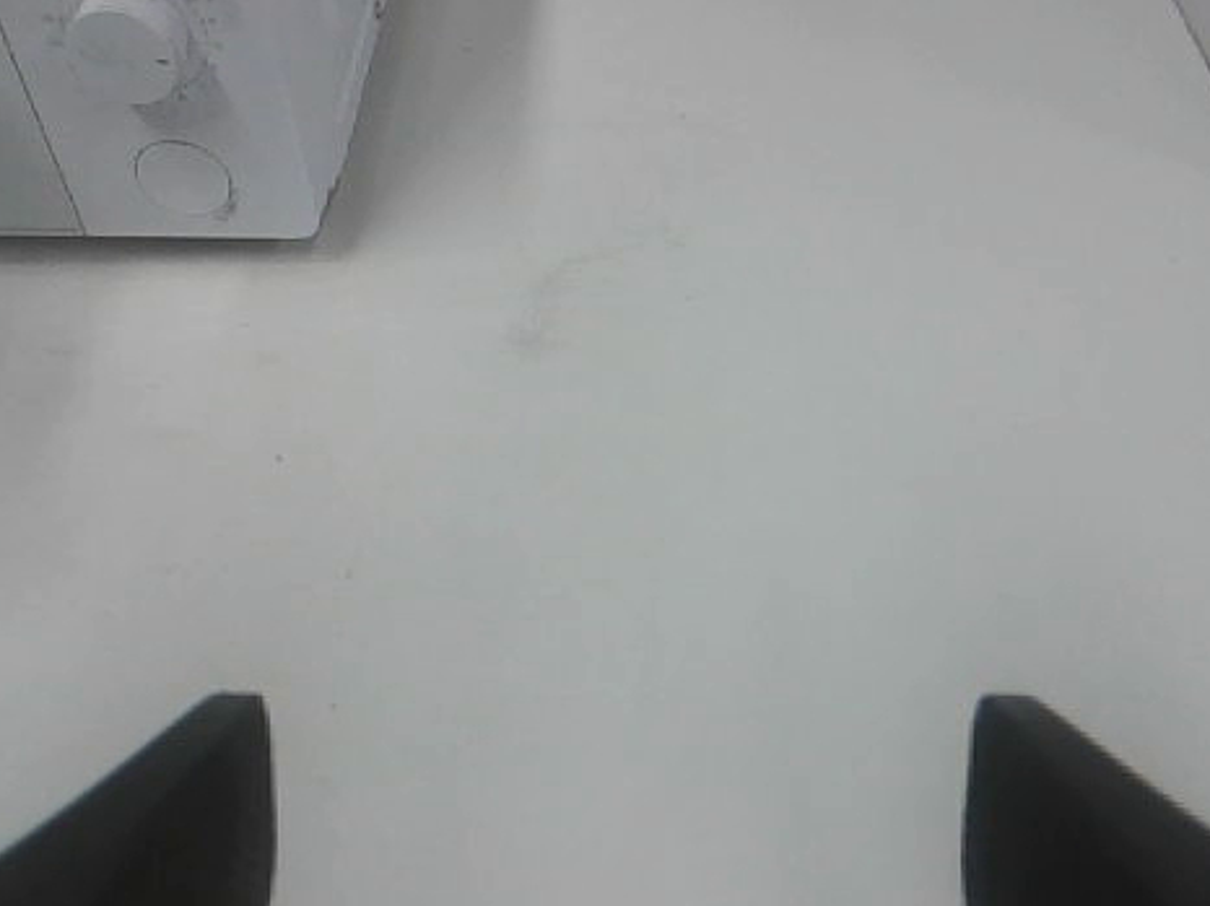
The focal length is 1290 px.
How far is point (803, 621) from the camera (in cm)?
41.3
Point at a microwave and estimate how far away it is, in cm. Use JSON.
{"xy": [37, 53], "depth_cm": 45.5}
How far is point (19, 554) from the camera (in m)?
0.432
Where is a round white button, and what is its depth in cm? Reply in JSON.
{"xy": [183, 177], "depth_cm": 49.4}
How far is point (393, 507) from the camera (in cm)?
44.5
